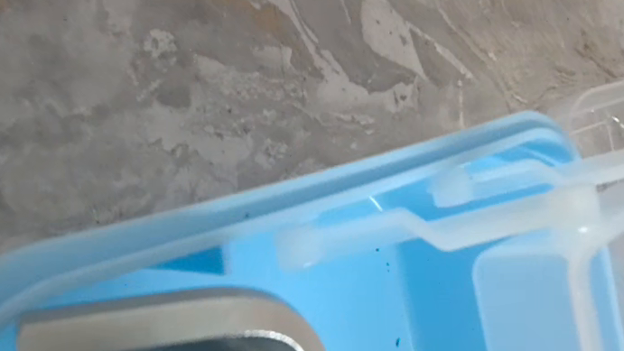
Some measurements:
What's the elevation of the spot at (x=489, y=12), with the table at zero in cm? About 0.0cm.
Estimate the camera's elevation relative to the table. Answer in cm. About 15.6cm.
